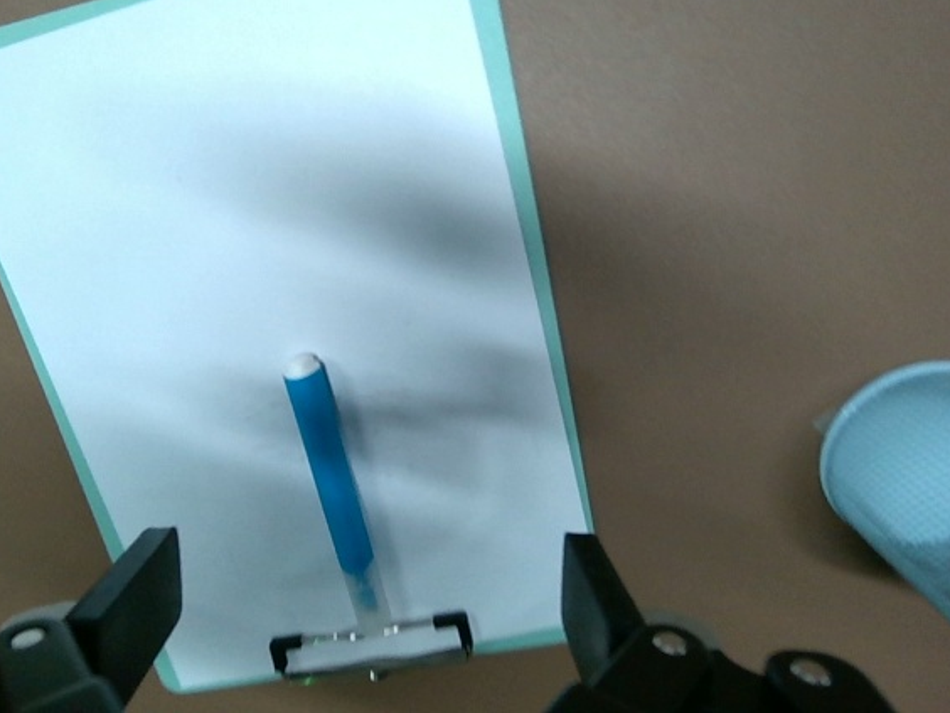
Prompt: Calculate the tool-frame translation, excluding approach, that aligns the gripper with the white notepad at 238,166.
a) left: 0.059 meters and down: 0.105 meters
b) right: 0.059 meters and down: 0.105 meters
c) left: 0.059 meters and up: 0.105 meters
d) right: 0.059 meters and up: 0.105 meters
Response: c) left: 0.059 meters and up: 0.105 meters

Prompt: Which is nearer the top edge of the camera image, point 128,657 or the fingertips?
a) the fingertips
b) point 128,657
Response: a) the fingertips

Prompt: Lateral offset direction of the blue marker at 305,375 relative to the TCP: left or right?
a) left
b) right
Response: a) left

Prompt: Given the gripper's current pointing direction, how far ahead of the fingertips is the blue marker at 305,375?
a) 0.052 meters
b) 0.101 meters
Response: b) 0.101 meters

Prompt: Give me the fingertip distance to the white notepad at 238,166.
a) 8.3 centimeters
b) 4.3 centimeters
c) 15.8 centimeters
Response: c) 15.8 centimeters

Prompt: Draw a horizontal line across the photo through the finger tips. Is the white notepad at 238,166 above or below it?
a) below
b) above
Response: b) above

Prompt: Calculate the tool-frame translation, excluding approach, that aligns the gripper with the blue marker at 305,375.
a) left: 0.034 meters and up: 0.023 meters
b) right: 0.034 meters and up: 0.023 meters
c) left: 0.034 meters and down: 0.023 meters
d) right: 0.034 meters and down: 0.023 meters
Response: a) left: 0.034 meters and up: 0.023 meters

